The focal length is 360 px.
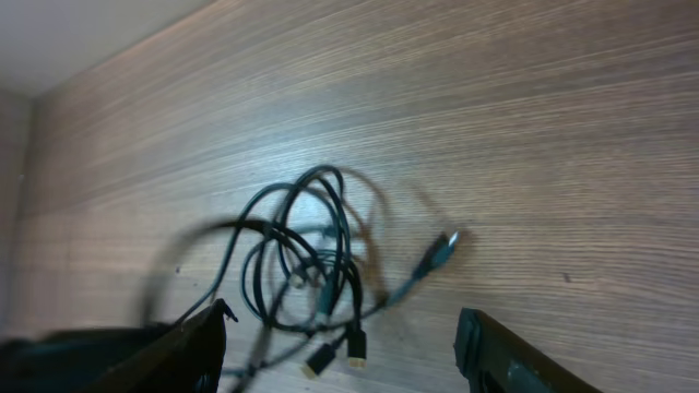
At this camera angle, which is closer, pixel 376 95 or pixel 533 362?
pixel 533 362

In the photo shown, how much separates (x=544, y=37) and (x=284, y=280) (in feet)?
1.05

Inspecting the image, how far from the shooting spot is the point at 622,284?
9.06 inches

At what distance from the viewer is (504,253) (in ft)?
0.88

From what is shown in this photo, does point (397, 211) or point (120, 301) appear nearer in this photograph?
point (397, 211)

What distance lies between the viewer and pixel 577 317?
24.0cm

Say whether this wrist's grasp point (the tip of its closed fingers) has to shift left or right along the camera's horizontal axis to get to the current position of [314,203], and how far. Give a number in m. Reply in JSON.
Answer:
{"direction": "left", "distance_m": 0.033}

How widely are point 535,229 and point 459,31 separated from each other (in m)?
0.18

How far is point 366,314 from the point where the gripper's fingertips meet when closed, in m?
0.24

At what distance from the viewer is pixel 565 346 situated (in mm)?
241

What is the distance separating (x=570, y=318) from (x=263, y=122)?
13.83 inches

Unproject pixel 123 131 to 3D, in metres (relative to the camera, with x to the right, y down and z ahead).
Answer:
(-0.367, -0.106, 0.581)

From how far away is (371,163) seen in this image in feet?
1.11

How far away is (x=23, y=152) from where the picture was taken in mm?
777

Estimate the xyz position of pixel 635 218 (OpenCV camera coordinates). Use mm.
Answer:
(191, 15, 231)

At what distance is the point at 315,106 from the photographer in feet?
1.25

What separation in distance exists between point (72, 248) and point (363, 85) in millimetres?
597

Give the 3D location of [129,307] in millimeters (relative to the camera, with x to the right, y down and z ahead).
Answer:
(-312, 161, 506)

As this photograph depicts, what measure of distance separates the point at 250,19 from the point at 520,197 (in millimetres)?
392

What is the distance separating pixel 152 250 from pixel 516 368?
52.7 cm

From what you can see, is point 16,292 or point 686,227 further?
point 16,292

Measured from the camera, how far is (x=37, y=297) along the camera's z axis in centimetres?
65.8

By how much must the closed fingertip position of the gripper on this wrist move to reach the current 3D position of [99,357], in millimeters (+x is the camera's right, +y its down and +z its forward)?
(-125, 47, 83)

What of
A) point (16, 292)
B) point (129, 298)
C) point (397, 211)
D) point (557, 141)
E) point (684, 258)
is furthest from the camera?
point (16, 292)

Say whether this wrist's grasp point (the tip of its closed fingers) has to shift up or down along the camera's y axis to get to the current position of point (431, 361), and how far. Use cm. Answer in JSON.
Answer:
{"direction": "down", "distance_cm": 9.9}

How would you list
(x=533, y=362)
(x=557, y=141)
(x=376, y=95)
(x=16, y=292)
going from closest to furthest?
(x=533, y=362) < (x=557, y=141) < (x=376, y=95) < (x=16, y=292)

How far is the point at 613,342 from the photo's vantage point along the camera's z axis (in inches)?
8.99
